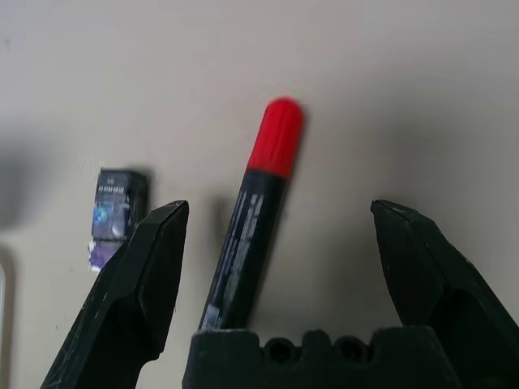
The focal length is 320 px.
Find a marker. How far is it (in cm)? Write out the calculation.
Pixel: (262, 203)
Edges: (233, 210), (279, 224)
Size in the image = sqrt((279 - 233)^2 + (224 - 210)^2) = 48 px
Real size: about 2.1 cm
Distance = focal length * real size / size in the image = 320 * 2.1 / 48 = 14.0 cm
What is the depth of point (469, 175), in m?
0.125
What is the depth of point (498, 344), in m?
0.065
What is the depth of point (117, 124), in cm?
15.4
